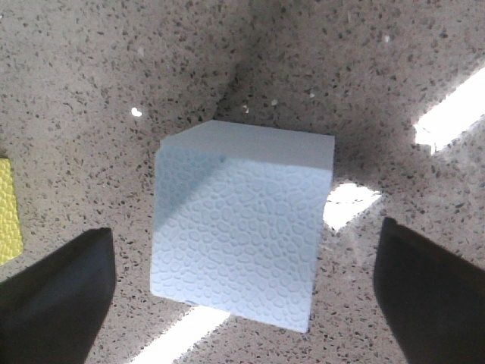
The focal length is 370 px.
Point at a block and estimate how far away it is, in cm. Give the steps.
Position in the image: (241, 189)
Opposite edges: (154, 208), (320, 234)
Apparent span = sqrt((320 - 154)**2 + (234 - 208)**2) = 168 px
Physical span ~ 5.7 cm
Depth = focal length * physical span / apparent span = 370 * 5.7 / 168 = 12.6 cm
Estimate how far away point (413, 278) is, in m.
0.083
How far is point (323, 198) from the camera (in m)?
0.115
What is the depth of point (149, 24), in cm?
17.7
